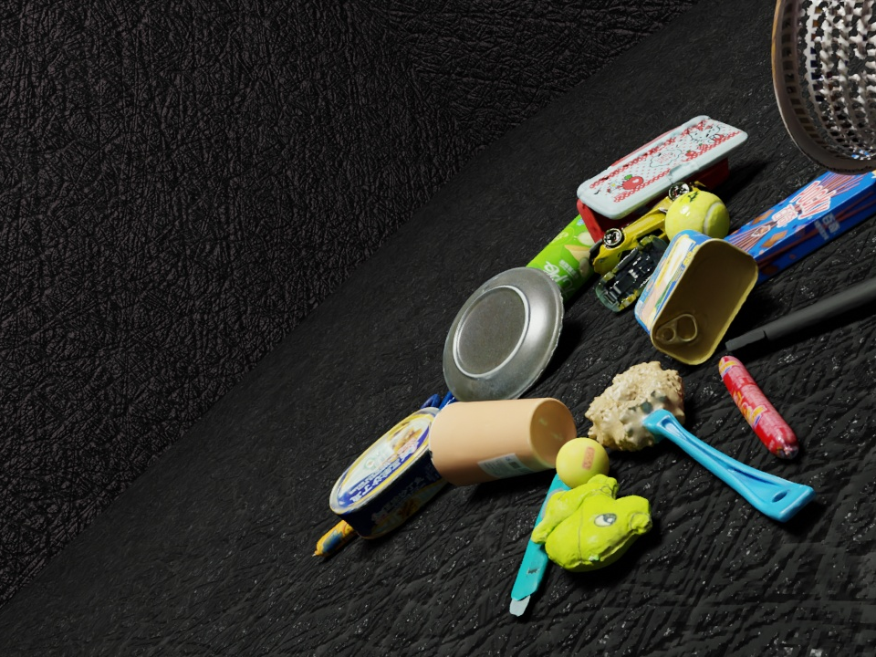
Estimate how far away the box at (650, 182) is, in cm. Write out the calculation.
Edge pixels: (581, 217), (745, 132)
Real size ≈ 21.3 cm
Size in pixels = √((745 - 581)² + (217 - 132)²) = 185 px
Focal length ≈ 840 px
Distance = focal length × real size / size in pixels = 840 × 21.3 / 185 = 96.7 cm
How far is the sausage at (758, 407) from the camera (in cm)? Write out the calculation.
Edge pixels: (720, 360), (794, 458)
Real size ≈ 8.4 cm
Size in pixels = √((794 - 720)² + (458 - 360)²) = 123 px
Distance = focal length × real size / size in pixels = 840 × 8.4 / 123 = 57.4 cm
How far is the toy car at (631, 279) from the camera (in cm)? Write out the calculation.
Edge pixels: (602, 303), (668, 243)
Real size ≈ 9.6 cm
Size in pixels = √((668 - 602)² + (303 - 243)²) = 89 px
Distance = focal length × real size / size in pixels = 840 × 9.6 / 89 = 90.6 cm
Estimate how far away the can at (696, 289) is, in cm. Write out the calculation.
Edge pixels: (727, 241), (660, 352)
Real size ≈ 10.9 cm
Size in pixels = √((727 - 660)² + (352 - 241)²) = 130 px
Distance = focal length × real size / size in pixels = 840 × 10.9 / 130 = 70.4 cm
